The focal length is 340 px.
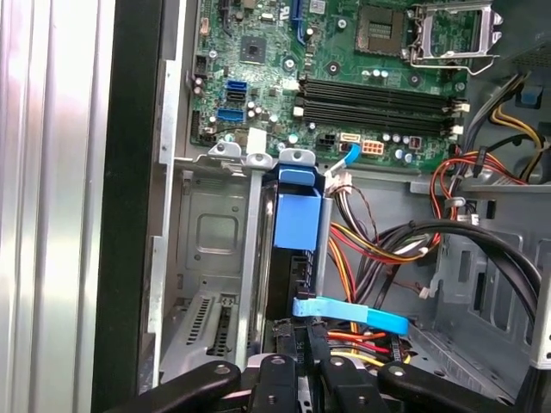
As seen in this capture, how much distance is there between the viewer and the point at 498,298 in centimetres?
31.1

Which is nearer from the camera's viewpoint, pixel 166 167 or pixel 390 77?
pixel 166 167

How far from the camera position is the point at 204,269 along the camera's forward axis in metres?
0.32

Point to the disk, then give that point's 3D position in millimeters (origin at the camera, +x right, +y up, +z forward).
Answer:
(298,258), at (12, -24, 172)

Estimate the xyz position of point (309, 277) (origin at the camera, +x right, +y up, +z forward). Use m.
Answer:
(0.018, -0.034, 0.176)

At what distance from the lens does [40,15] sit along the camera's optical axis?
299 mm

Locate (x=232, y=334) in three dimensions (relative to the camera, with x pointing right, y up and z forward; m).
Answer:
(-0.030, -0.086, 0.237)

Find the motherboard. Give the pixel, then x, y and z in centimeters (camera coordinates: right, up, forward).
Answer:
(344, 61), at (6.2, 13.4, 30.4)

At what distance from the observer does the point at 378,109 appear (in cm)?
30.6

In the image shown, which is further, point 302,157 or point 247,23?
point 247,23

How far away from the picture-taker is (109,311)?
0.15m

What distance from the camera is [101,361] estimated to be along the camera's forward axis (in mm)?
147

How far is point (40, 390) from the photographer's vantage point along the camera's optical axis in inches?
12.66

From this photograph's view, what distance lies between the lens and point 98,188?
0.31 meters

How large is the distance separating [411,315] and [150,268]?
0.932 ft

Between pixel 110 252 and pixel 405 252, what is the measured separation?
23.0 centimetres

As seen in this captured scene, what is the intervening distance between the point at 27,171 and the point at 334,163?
281 millimetres

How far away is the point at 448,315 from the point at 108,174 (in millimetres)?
307

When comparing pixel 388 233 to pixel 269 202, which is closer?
pixel 269 202
